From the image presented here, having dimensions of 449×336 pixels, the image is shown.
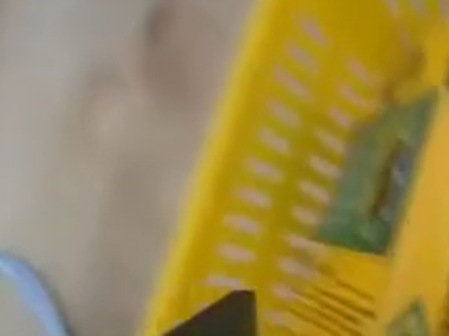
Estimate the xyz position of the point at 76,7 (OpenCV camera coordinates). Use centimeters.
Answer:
(-5.1, -5.7, 25.6)

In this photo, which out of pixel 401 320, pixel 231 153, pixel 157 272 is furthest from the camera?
pixel 157 272

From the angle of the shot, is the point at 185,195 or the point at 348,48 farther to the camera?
the point at 185,195

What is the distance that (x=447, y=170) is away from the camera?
112 millimetres

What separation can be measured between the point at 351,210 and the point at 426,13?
1.90 inches

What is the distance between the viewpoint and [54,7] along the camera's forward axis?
261 mm

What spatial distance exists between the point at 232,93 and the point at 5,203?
13.4 centimetres

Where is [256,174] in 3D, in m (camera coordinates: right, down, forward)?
(0.008, 0.002, 0.157)

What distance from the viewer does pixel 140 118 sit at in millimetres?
233

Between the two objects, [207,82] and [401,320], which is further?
[207,82]

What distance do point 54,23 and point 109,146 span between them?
0.055 metres

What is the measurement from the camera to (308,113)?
16.5 cm

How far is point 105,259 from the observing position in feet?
0.748

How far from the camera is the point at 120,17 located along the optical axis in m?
0.246

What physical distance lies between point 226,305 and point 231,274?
6.1 centimetres

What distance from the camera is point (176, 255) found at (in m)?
0.148

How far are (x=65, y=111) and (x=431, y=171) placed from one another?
0.540 ft

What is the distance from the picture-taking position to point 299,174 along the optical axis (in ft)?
0.549

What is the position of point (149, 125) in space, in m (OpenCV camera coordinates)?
(-0.023, -0.013, 0.230)

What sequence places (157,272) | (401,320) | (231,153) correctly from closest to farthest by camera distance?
(401,320) → (231,153) → (157,272)

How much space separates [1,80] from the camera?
0.266m

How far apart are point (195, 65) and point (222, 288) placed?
0.305ft
